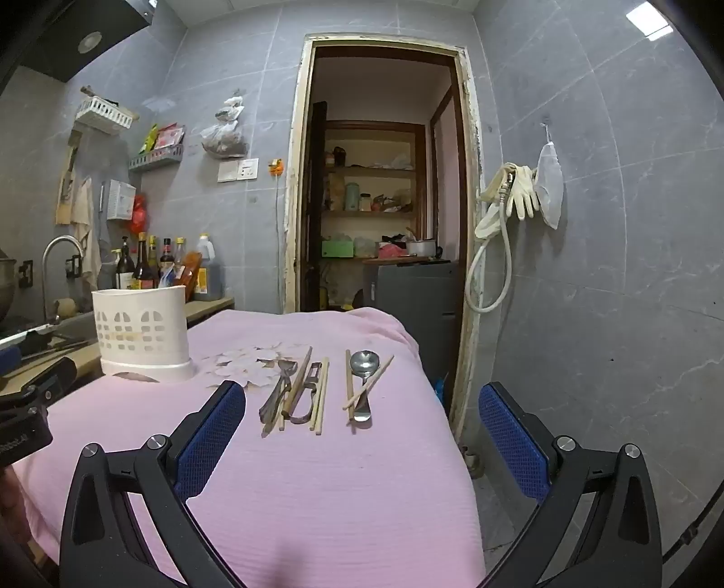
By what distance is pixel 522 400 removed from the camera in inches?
31.85

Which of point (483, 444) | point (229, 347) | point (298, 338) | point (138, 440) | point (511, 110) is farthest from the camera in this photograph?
point (483, 444)

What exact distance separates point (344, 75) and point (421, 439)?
7.459 ft

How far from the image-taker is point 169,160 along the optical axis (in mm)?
855

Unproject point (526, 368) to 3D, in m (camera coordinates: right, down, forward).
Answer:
(0.576, 0.229, 0.812)

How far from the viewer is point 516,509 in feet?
2.20

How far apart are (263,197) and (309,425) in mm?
930

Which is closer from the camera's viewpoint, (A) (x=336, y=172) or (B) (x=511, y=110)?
(B) (x=511, y=110)

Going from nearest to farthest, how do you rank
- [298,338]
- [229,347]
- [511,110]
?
[229,347] < [298,338] < [511,110]

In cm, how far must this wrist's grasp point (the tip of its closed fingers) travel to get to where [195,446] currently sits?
8.2

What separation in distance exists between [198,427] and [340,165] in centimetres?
241.0

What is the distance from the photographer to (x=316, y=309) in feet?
6.15

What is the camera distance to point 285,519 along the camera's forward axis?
0.14 m

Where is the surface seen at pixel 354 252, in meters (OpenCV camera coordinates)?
(-0.037, -0.389, 2.173)

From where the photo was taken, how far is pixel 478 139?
936 millimetres

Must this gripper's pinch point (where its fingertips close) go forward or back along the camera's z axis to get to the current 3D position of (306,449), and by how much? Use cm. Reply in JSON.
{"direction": "forward", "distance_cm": 9.1}

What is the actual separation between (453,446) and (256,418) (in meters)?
0.20

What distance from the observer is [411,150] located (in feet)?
7.13

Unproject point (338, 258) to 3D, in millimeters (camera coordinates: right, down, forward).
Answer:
(-164, -348, 2204)

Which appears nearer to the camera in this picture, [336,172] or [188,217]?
[188,217]

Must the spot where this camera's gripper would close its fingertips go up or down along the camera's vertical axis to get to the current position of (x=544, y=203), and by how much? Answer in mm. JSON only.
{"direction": "up", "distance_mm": 318}

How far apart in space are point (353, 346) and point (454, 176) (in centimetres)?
154.1

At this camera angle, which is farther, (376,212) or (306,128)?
(376,212)

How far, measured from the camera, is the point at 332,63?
55.23 inches

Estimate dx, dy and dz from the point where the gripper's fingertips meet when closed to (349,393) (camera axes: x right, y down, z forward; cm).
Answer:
(-1.3, 7.2, 18.9)

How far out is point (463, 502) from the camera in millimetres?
161

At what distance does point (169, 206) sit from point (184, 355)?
3.172ft
